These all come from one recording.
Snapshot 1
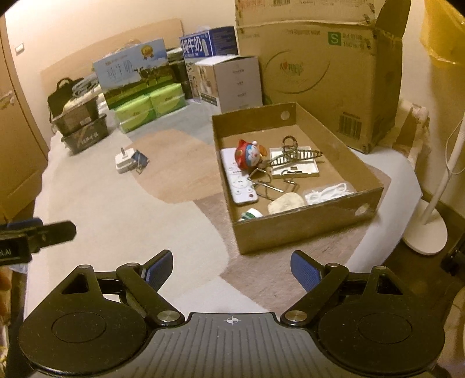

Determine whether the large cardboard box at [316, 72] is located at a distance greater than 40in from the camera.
No.
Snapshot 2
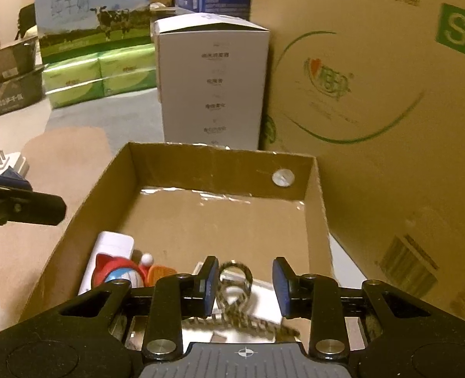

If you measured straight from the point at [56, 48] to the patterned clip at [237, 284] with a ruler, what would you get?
Approximately 25.1in.
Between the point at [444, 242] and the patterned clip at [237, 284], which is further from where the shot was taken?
The patterned clip at [237, 284].
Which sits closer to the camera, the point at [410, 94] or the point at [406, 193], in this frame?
The point at [410, 94].
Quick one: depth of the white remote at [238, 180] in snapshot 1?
Approximately 14.6in.
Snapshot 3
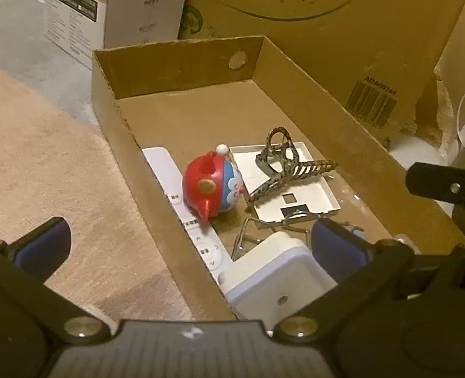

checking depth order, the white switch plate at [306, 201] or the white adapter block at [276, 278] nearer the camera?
The white adapter block.
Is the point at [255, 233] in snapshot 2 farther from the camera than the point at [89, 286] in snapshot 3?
Yes.
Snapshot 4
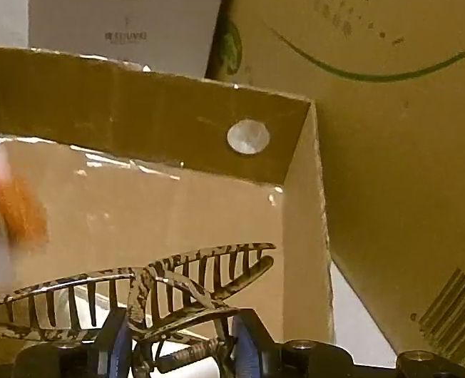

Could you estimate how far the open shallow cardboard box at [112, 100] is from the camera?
Approximately 11.7in.
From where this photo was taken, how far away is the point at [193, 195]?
Approximately 12.3in.
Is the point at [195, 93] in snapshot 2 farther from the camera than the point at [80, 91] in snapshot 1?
No.
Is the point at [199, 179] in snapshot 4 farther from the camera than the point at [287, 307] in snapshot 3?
Yes.
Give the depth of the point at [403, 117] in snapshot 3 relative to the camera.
Approximately 15.7in.
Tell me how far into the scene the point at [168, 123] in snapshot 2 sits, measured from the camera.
Approximately 13.8in.
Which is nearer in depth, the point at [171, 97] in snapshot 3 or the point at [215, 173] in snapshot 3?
The point at [215, 173] in snapshot 3.
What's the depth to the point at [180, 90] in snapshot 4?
Approximately 11.5in.
